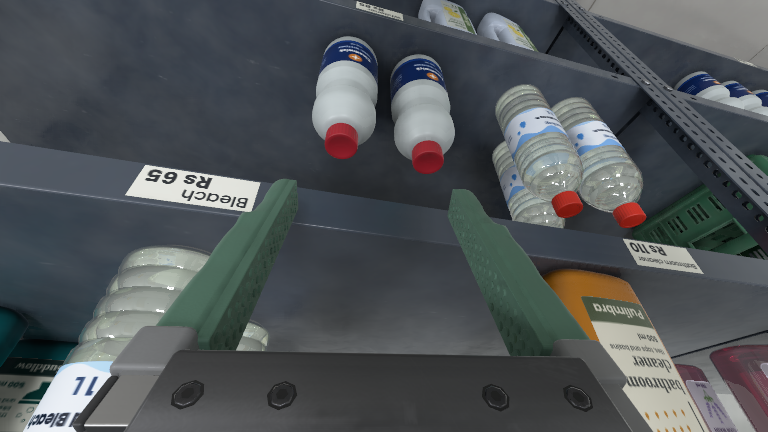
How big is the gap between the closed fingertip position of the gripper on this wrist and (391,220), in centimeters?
5.6

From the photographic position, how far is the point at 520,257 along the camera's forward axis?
11.3 centimetres

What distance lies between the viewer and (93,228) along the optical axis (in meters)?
0.202

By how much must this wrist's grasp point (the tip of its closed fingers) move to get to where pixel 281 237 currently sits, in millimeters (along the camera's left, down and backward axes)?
(39, 18, 35)

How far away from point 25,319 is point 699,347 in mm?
804

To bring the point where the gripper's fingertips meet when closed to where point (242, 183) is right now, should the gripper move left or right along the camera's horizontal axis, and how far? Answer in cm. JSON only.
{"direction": "left", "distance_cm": 9.0}

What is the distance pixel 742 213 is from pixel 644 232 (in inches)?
18.75

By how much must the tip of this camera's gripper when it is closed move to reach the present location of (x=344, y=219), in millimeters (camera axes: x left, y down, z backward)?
(22, 12, -44)

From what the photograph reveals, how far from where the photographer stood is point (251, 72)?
0.512 metres

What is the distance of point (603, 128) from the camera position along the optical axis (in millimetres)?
489

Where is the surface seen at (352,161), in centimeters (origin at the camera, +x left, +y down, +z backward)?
(6.7, -11.6, -66.5)

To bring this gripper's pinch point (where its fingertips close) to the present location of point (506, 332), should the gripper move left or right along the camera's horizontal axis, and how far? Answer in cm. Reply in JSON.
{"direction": "right", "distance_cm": 4.3}

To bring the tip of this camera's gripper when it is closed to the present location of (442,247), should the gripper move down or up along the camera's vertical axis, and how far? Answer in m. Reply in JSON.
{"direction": "down", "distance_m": 0.032}

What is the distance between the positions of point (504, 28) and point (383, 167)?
0.451m

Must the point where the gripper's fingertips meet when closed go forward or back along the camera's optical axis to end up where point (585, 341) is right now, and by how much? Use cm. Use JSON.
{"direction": "back", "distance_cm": 8.9}

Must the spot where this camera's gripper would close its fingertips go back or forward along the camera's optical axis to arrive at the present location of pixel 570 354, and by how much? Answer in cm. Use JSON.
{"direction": "back", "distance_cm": 9.2}

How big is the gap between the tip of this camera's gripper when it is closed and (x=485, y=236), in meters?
0.065

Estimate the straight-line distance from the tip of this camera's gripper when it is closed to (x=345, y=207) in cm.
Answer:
5.6

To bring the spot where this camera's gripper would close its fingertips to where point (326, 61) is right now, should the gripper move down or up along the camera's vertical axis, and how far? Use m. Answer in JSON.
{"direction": "up", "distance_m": 0.205}

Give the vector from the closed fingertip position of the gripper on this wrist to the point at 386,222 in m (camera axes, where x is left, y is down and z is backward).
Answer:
(-0.007, 0.014, -0.052)
